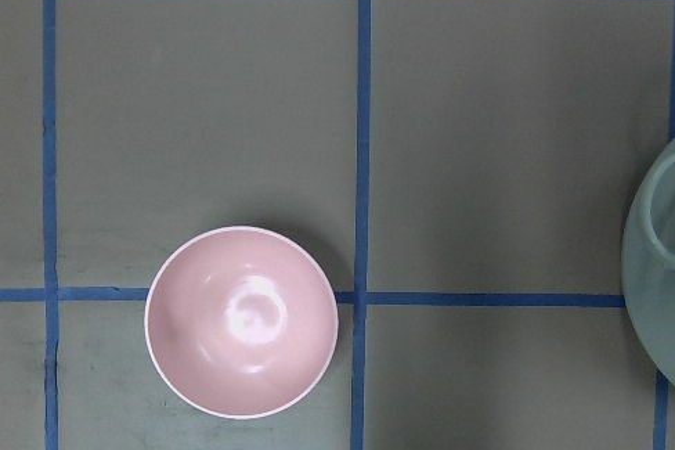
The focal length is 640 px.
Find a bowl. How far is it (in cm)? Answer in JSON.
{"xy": [239, 320], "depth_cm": 49.5}
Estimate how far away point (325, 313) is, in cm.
46.0
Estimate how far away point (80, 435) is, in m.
0.506
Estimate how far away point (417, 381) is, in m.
0.504
